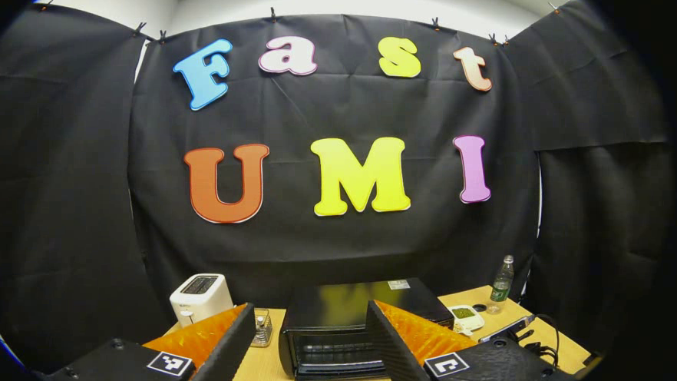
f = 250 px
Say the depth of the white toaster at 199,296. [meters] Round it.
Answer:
0.48 meters
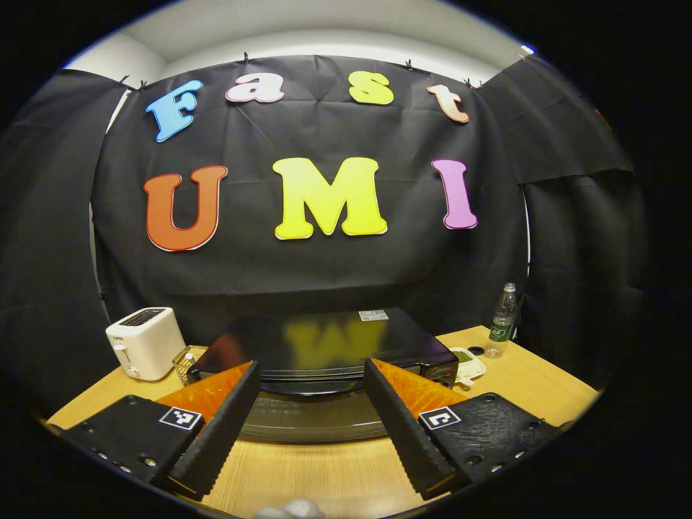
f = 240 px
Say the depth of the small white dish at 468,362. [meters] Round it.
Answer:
0.43 meters
